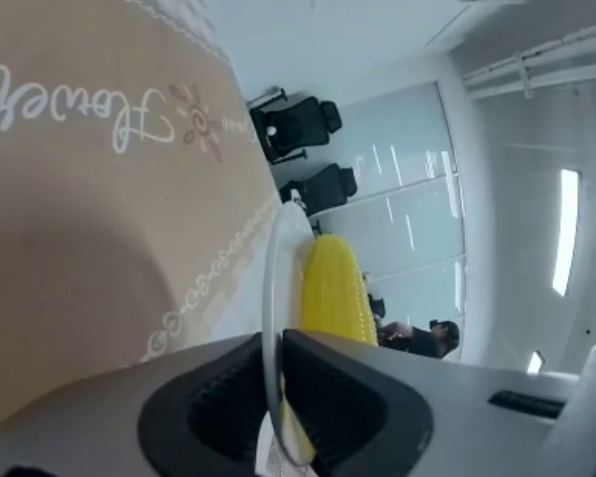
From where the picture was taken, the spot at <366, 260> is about 2.87 m away.
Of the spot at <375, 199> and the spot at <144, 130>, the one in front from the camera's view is the spot at <144, 130>.
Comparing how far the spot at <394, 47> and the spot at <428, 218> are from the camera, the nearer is the spot at <394, 47>.
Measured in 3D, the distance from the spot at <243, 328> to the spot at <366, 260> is 2.79 m.
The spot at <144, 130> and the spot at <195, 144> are 0.08 m apart.
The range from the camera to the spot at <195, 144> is 0.23 m.
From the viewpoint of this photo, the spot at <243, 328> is 0.24 m away.
